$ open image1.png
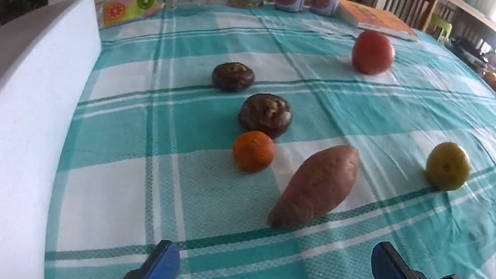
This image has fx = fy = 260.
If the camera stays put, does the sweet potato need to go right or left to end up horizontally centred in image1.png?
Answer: Left
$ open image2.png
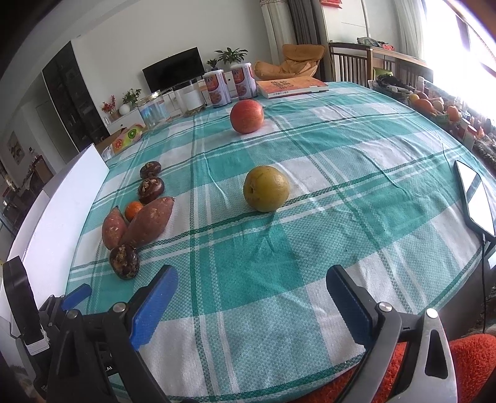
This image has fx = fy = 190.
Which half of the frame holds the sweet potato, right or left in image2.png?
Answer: Left
